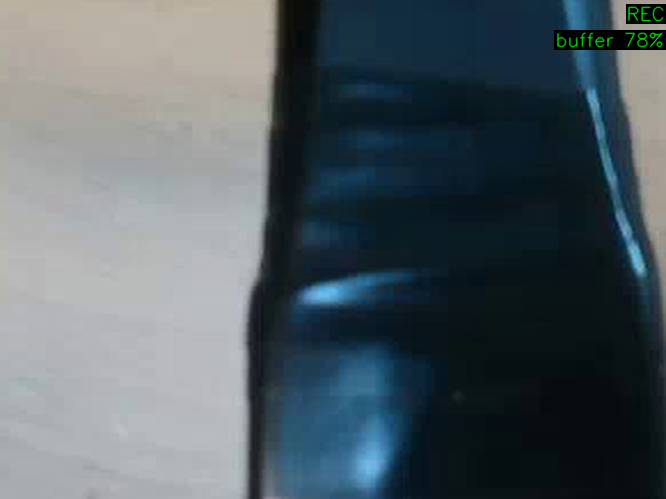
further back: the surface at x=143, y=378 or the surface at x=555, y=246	the surface at x=143, y=378
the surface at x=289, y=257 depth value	85 mm
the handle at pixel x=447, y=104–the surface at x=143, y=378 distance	194 mm
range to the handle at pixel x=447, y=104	84 mm
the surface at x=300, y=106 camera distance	87 mm
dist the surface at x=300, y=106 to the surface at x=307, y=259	10 mm
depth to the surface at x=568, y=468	82 mm
